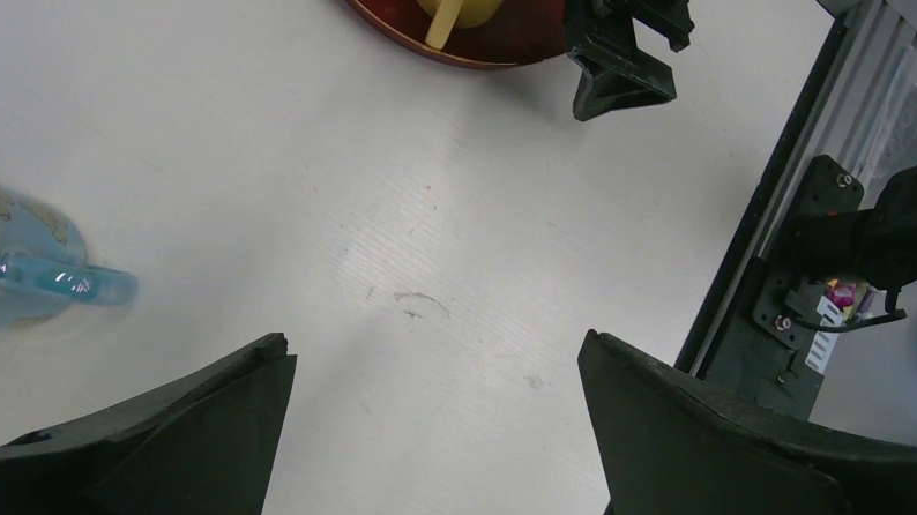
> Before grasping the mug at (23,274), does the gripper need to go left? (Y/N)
Y
